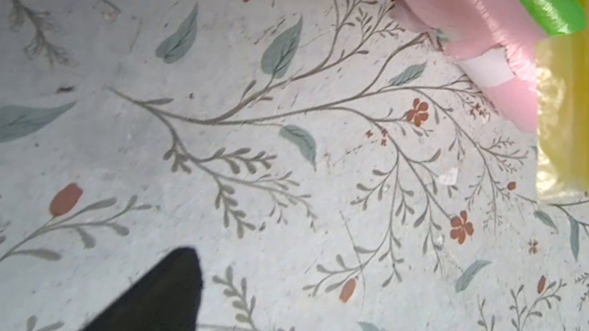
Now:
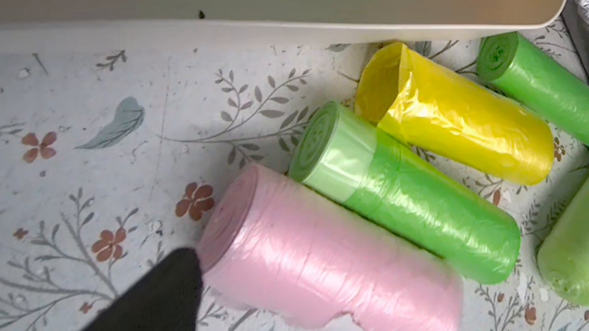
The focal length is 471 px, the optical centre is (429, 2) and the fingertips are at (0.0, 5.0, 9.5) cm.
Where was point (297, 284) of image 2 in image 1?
[473, 8]
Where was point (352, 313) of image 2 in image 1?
[506, 48]
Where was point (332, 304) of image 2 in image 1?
[494, 35]
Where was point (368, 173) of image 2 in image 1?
out of view
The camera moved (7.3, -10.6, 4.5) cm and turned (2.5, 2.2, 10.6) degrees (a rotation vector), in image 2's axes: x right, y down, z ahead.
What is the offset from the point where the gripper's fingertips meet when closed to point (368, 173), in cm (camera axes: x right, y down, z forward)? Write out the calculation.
Match in image 1: out of view, so can't triangulate
Depth by eye ~ 24.6 cm
Right of the camera ~ -3.2 cm
Down from the camera ~ 8.3 cm
Offset = (right, down, depth) - fingertips = (-3.2, 8.3, 24.6) - (0.0, 5.0, 9.5) = (-3.2, 3.3, 15.1) cm
Would the fingertips close on that exact spot? no
